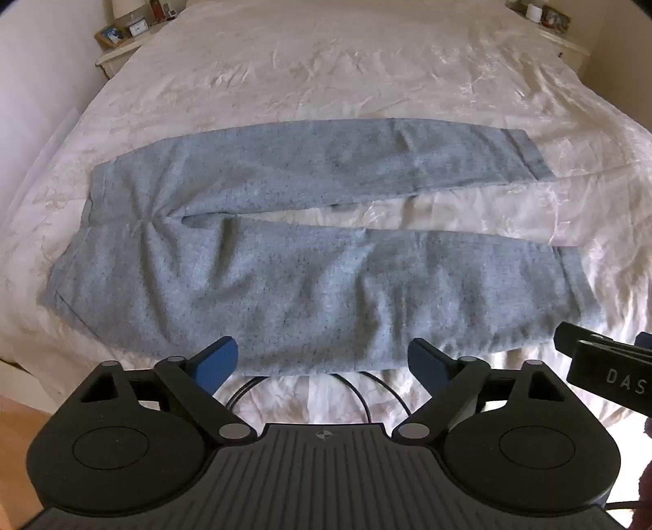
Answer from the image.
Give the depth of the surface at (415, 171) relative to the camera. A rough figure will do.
431 mm

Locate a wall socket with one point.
There isn't a wall socket in this view.

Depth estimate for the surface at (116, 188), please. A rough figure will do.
444 mm

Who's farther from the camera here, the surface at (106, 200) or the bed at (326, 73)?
the bed at (326, 73)

